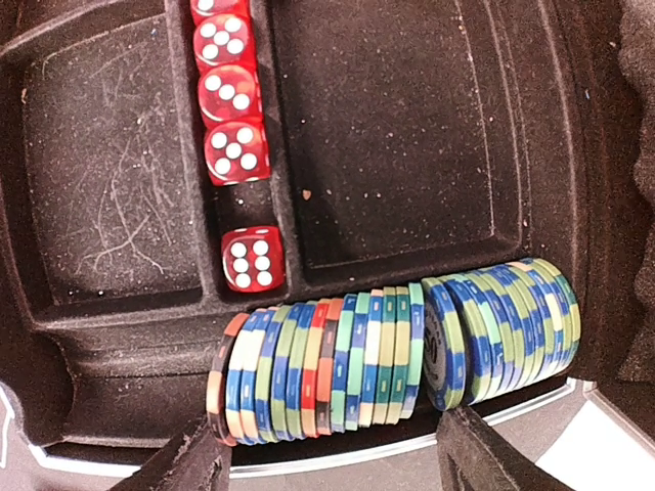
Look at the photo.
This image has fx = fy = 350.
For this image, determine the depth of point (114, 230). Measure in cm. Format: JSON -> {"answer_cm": 9.9}
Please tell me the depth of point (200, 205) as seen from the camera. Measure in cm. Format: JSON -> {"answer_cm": 9.1}
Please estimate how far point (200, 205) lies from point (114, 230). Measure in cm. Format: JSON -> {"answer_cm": 3.6}
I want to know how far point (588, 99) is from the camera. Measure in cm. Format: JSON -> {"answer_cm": 7.2}
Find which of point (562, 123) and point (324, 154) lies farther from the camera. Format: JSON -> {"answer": "point (324, 154)"}
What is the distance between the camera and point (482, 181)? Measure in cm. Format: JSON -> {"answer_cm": 10.7}
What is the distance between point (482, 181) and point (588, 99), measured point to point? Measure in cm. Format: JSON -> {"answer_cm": 4.5}
